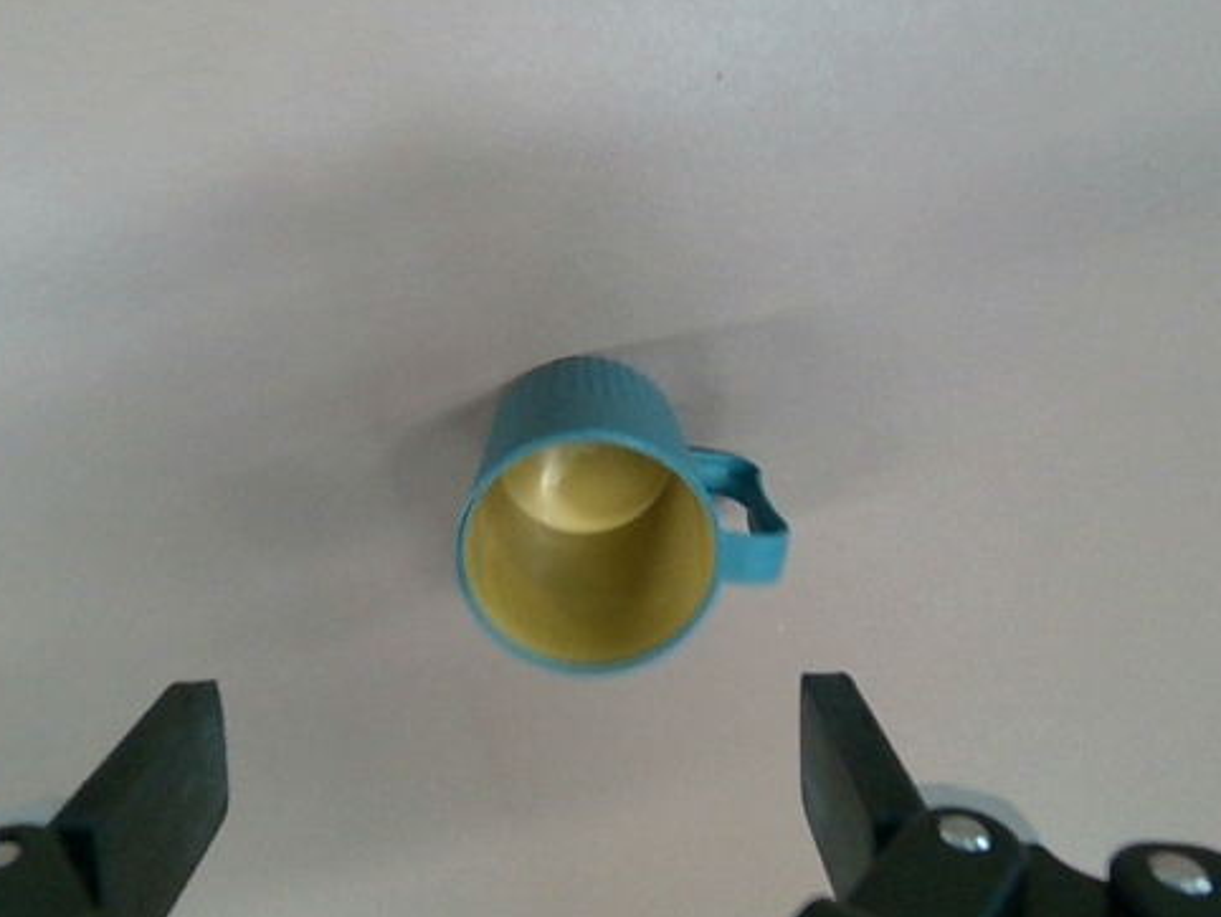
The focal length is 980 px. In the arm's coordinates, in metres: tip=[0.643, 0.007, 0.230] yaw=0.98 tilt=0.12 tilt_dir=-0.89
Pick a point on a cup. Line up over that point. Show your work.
Cup: pixel (599, 548)
Spot straight below the gripper: (556, 418)
Gap right in the image ≈ 0.014 m
Gap up in the image ≈ -0.073 m
Image right, in the arm's axes = (cos(yaw), sin(yaw)) = (cos(0.98), sin(0.98)) = (0.557, 0.830)
Image up, in the arm's axes = (-sin(yaw), cos(yaw)) = (-0.830, 0.557)
Move = gap right * image right + gap up * image up = 0.014 * (0.557, 0.830) + (-0.073) * (-0.830, 0.557) = (0.068, -0.029) m
New position = tip + move = (0.643, 0.007) + (0.068, -0.029) = (0.711, -0.022) m
Length of the move = sqrt(0.068^2 + (-0.029)^2) = 0.074 m
Already lined up (within 0.02 m)? 0.074 >= 0.02, so no
